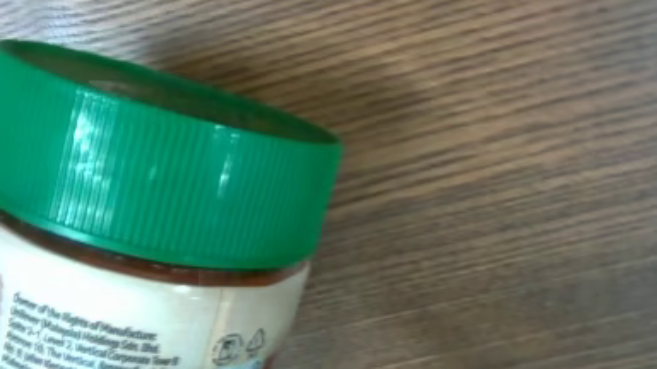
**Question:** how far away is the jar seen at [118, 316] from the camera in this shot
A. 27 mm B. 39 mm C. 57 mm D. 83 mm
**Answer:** D

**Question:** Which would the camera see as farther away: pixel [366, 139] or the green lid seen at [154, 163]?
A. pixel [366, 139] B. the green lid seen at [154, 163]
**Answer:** A

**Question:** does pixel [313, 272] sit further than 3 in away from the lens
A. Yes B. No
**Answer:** A

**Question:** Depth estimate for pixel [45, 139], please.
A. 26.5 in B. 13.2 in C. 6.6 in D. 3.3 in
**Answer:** D

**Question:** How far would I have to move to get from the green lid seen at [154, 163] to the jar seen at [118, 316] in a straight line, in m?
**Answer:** 0.024 m

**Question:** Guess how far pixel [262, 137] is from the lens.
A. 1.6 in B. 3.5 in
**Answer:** B

